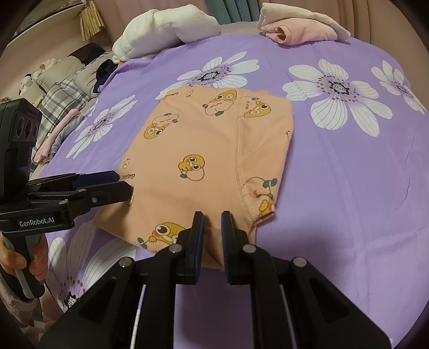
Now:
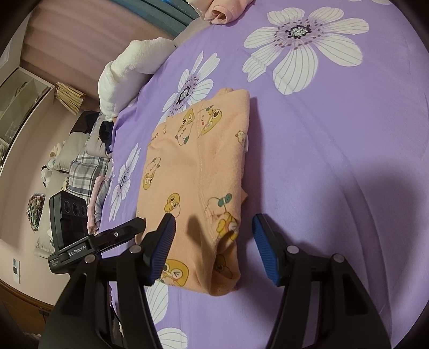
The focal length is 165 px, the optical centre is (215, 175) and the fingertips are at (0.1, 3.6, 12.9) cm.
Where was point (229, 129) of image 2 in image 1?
[277, 125]
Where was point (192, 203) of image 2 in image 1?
[224, 175]
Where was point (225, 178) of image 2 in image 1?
[273, 165]
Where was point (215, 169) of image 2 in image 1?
[263, 153]
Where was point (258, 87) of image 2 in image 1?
[295, 109]
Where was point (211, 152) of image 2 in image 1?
[257, 136]
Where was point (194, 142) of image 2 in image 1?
[231, 119]
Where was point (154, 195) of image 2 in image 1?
[162, 148]
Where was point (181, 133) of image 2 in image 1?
[214, 105]
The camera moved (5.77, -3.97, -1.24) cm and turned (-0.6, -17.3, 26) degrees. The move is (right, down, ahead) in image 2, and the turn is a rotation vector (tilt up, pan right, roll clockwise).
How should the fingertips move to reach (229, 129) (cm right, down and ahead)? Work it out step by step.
In image 1: (277, 125)
Lens distortion: small
Without the rotation = (277, 125) rotated by (0.6, 17.3, -26) degrees = (306, 77)
Parallax in x = 306 − 229 = 77 px
Pixels from centre = 306 − 215 = 91 px
Depth = (focal length × move right − pixels from centre × move ahead) / parallax = (165 × 5.77 − 91 × (-1.24)) / 77 = (952.05 − (-112.84)) / 77 = 1064.89 / 77 = 13.8 cm
Right of the camera ≈ 1.2 cm
Down from the camera ≈ -4.0 cm
Offset = (right, down, depth) − fingertips = (1.2, -4.0, 13.8) − (0.1, 3.6, 12.9) = (1.1, -7.6, 0.9) cm
Between the fingers? no
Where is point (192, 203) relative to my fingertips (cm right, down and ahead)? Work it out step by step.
In image 1: (224, 175)
Lens distortion: small
Without the rotation = (224, 175) rotated by (0.6, 17.3, -26) degrees = (273, 157)
Parallax in x = 273 − 192 = 81 px
Pixels from centre = 273 − 215 = 58 px
Depth = (focal length × move right − pixels from centre × move ahead) / parallax = (165 × 5.77 − 58 × (-1.24)) / 81 = (952.05 − (-71.92)) / 81 = 1023.97 / 81 = 12.6 cm
Right of the camera = (x − centre x) × depth / focal length = (192 − 215) × 12.6 / 165 = -1.8 cm
Down from the camera = (y − centre y) × depth / focal length = (203 − 175) × 12.6 / 165 = 2.1 cm
Offset = (right, down, depth) − fingertips = (-1.8, 2.1, 12.6) − (0.1, 3.6, 12.9) = (-1.9, -1.5, -0.3) cm
Between the fingers? maybe
